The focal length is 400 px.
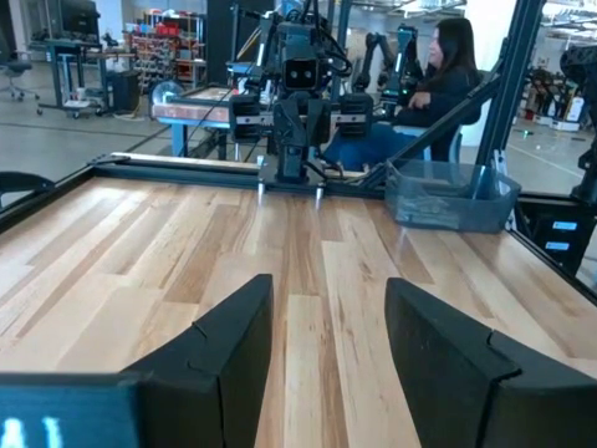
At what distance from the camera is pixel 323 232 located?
60.1 centimetres

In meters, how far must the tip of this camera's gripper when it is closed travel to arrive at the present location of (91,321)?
0.336

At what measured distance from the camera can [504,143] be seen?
2.400 ft

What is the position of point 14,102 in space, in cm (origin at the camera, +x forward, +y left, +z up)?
(479.0, 338.7, 144.6)

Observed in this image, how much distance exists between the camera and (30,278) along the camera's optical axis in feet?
1.392

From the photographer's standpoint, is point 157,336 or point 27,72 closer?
point 157,336

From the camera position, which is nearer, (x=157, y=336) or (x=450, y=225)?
(x=157, y=336)

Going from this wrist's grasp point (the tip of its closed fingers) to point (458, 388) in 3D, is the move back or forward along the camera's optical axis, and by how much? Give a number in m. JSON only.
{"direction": "back", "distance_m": 0.040}

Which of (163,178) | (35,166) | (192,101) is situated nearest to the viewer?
(163,178)

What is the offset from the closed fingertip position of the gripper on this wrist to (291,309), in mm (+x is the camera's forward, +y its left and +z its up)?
(304, 18, -67)

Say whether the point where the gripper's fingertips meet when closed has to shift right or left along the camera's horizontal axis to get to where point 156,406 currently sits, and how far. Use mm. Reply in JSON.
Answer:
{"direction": "left", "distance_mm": 23}

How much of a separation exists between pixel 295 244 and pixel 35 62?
16.743 ft

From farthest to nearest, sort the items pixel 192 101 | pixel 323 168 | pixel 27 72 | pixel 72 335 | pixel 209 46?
pixel 27 72, pixel 209 46, pixel 192 101, pixel 323 168, pixel 72 335

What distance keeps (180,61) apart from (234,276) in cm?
423.7

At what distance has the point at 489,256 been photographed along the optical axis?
1.865 ft

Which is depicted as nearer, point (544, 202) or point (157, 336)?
point (157, 336)

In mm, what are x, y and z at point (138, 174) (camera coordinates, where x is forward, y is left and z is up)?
(767, 304, 93)

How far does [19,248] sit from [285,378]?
1.221 feet

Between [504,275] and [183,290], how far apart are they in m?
0.401

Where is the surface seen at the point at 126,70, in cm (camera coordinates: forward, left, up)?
(421.0, 179.9, 160.5)

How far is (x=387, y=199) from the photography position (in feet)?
2.390

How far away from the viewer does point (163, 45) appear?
411.8 cm

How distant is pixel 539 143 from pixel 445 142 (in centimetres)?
350.3

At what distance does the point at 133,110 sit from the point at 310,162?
168.22 inches

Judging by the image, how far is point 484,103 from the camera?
745 millimetres

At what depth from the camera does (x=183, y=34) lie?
4077 mm

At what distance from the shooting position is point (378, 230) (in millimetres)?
624
